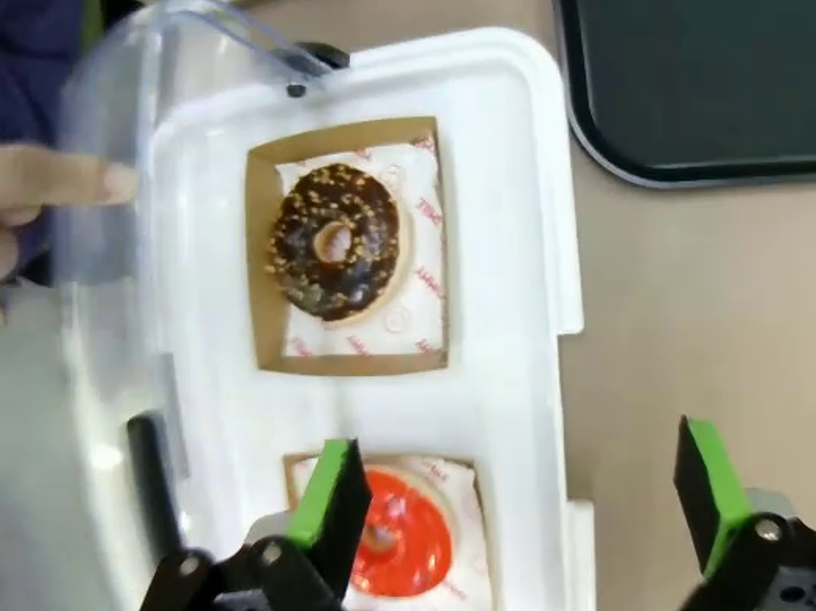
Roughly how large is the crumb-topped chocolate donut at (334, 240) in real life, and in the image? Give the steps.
Real span ≈ 8.9 cm
Opposite edges: (302, 309), (369, 176)
Span in the image = √((369 - 302)² + (309 - 176)²) = 149 px
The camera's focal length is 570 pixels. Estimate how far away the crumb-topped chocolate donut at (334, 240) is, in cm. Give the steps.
Depth = focal length · real span / span in the image = 570 · 8.9 / 149 = 34.0 cm
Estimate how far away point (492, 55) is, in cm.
32.0
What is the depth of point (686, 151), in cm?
31.4
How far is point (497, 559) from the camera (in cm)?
33.3
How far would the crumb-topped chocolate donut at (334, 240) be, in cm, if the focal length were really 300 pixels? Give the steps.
Depth = focal length · real span / span in the image = 300 · 8.9 / 149 = 17.9 cm
